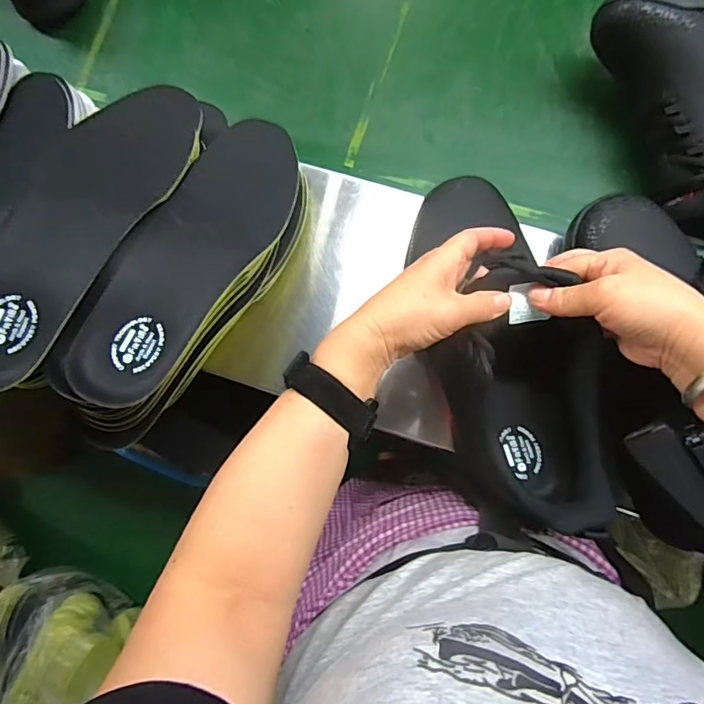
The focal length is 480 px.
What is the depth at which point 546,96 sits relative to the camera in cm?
50.7

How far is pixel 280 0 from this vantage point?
0.550 meters

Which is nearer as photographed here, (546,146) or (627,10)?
(627,10)

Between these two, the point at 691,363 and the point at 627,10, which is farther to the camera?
the point at 627,10

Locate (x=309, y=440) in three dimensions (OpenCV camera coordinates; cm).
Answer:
(-2.5, 5.3, 28.8)

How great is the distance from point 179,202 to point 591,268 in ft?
1.055

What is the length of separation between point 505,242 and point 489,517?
21.2 cm

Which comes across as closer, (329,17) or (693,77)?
(693,77)

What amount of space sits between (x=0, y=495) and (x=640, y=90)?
1.434 m

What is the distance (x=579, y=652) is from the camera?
0.217m

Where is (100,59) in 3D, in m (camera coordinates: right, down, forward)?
(-0.295, -0.344, 0.565)

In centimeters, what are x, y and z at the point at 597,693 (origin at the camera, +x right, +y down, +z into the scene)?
(10.1, 14.0, 19.8)

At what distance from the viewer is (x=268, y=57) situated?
1.791 ft

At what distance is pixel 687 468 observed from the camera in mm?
285

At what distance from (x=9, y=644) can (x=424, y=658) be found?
1244mm

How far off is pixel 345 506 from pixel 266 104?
0.458 m

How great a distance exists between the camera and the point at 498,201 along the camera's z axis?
44.0 centimetres

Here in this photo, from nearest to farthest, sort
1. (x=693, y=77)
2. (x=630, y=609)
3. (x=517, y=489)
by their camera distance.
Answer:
(x=630, y=609), (x=517, y=489), (x=693, y=77)

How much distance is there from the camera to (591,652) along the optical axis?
8.64 inches

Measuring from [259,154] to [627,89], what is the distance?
0.344 meters

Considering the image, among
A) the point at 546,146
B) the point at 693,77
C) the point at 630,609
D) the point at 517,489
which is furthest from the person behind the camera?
the point at 546,146

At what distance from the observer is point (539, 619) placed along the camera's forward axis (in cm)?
23.2

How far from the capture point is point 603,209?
412mm
